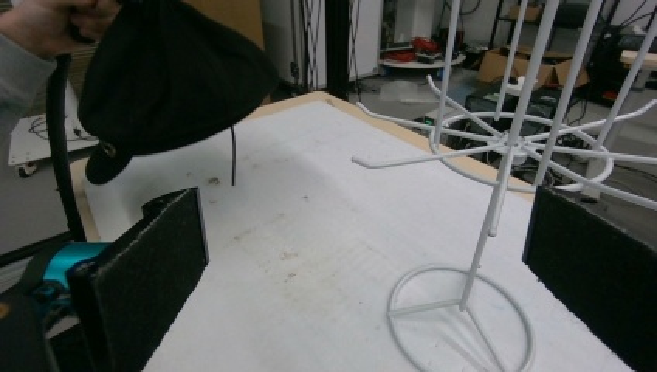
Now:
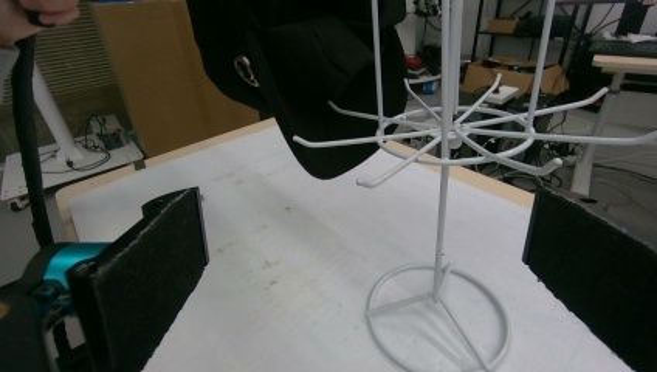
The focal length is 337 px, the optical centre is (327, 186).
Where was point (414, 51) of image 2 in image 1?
[430, 34]
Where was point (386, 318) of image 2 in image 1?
[408, 320]
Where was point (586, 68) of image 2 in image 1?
[611, 63]
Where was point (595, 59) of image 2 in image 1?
[624, 55]
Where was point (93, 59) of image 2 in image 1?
hidden
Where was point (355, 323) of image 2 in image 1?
[376, 323]
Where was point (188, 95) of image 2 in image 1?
hidden
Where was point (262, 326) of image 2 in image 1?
[281, 320]
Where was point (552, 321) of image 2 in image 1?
[578, 334]
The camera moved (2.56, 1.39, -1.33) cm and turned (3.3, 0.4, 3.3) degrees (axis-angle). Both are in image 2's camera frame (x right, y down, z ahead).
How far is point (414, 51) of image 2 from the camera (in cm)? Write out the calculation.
Match in image 1: (430, 34)
Lens distortion: small
Without the rotation = (430, 34) rotated by (-3.3, -0.4, -3.3) degrees = (417, 52)
Shift in x = 417 − 414 = 3 px, too small to triangulate
Depth by eye ≈ 331.2 cm
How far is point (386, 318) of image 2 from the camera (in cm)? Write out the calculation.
Match in image 1: (408, 320)
Lens distortion: small
Without the rotation = (408, 320) rotated by (-3.3, -0.4, -3.3) degrees = (416, 338)
Shift in x = 416 − 386 = 30 px
Pixels from centre = 416 − 327 = 89 px
Depth = (focal length × move right − pixels from centre × move ahead) ÷ shift = (337 × 2.56 − 89 × (-1.33)) ÷ 30 = (862.72 − (-118.37)) ÷ 30 = 981.09 ÷ 30 = 32.7 cm
